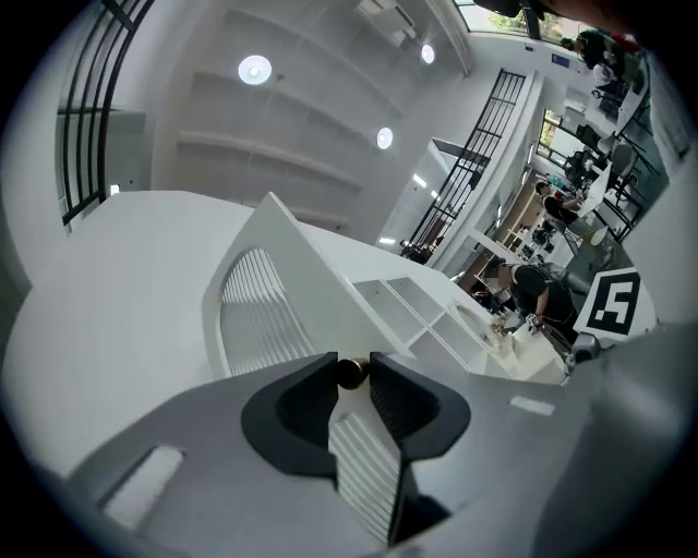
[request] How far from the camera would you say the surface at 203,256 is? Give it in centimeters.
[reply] ~67.2 cm
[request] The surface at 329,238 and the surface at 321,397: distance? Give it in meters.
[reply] ~1.561 m
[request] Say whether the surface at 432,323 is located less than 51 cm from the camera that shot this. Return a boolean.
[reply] false
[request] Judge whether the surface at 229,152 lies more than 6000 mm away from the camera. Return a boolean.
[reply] false
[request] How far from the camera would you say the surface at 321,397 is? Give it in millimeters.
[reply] ~84 mm
